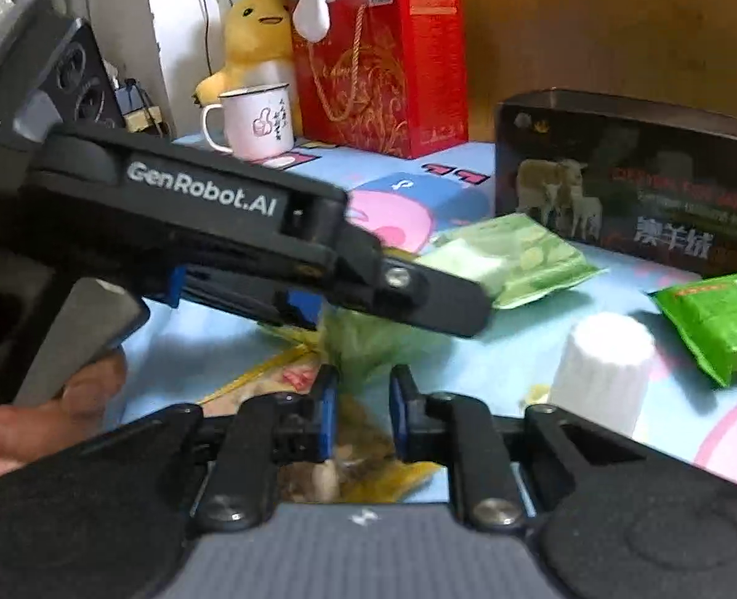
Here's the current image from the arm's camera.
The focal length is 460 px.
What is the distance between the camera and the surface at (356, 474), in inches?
5.4
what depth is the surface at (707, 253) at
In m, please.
0.209
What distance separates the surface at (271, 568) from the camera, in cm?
4.8
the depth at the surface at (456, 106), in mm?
465
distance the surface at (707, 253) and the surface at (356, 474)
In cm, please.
22.4
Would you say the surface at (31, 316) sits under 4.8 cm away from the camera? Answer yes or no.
no
